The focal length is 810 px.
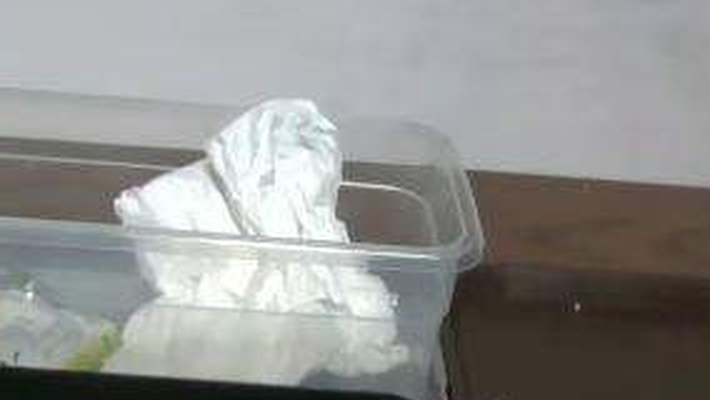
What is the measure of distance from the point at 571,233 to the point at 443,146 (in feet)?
0.649

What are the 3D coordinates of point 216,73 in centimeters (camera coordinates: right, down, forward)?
(-10.0, -8.9, 59.3)

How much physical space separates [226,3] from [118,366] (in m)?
0.324

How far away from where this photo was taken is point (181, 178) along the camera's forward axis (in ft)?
1.294

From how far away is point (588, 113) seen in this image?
62.0 centimetres

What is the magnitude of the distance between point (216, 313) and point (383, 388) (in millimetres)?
75

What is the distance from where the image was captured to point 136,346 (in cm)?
31.2

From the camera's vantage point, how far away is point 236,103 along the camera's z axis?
1.976 feet

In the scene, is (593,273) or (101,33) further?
(101,33)

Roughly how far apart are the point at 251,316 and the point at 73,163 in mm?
162

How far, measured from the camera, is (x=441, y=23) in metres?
0.587

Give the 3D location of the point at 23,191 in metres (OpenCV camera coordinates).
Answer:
(-0.171, -0.004, 0.420)

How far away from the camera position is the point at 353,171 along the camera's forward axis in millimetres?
404

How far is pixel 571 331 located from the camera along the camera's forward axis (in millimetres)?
439

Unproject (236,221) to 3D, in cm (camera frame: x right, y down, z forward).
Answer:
(-5.6, 1.1, 38.4)

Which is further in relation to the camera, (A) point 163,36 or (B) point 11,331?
(A) point 163,36

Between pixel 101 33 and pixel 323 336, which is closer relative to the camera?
pixel 323 336

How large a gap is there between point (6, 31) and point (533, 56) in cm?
37.2

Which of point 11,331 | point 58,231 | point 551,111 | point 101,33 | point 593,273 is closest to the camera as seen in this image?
point 58,231

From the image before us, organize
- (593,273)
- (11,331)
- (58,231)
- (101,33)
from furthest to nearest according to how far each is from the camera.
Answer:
(101,33) → (593,273) → (11,331) → (58,231)

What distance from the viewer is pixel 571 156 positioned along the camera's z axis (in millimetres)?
633

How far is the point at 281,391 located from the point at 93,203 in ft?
0.558

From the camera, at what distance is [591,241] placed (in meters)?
0.543
